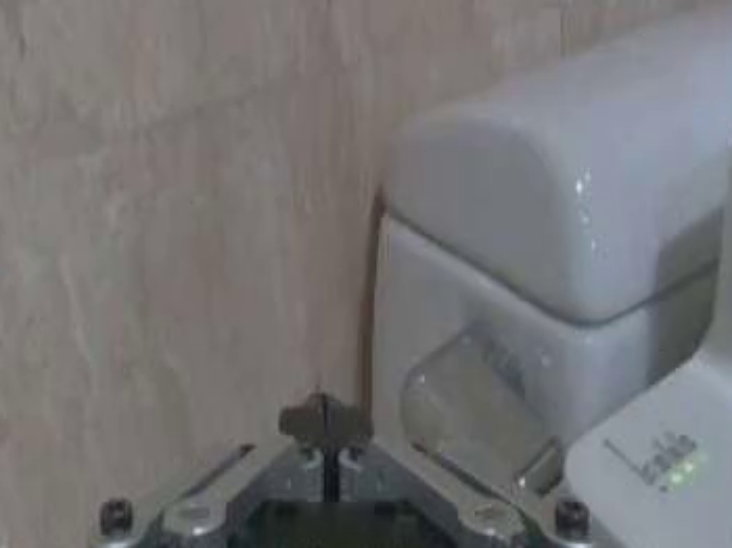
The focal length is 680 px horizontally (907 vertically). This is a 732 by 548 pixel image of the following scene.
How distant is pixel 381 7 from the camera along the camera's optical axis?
1.320ft

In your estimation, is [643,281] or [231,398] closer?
[643,281]

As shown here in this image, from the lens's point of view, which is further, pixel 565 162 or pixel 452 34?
pixel 452 34

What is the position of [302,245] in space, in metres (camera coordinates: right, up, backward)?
(-0.038, 0.012, -0.397)

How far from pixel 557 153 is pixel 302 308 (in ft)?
0.53

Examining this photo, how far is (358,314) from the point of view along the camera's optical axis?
435 mm

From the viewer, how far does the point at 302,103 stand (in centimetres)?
38.0

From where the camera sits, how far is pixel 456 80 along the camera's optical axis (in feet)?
1.48

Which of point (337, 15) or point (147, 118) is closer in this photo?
point (147, 118)

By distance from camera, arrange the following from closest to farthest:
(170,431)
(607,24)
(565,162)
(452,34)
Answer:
(565,162)
(170,431)
(452,34)
(607,24)

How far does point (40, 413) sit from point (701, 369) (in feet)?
0.97

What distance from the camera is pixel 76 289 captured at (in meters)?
0.32

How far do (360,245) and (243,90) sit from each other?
0.366 ft

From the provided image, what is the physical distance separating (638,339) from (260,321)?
7.65 inches

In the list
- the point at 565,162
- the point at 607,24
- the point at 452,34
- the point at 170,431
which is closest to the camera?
the point at 565,162

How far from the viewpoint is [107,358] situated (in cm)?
33.3

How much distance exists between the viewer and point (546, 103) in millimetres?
343

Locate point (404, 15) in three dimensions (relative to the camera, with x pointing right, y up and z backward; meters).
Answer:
(0.023, 0.119, -0.414)

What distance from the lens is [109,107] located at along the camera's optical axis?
0.31 meters

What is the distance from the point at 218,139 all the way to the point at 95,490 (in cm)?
14.9

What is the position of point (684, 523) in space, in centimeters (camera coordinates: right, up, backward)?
(10.4, -6.2, -23.9)

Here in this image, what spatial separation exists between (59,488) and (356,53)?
9.45 inches

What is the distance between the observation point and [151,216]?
0.34 metres
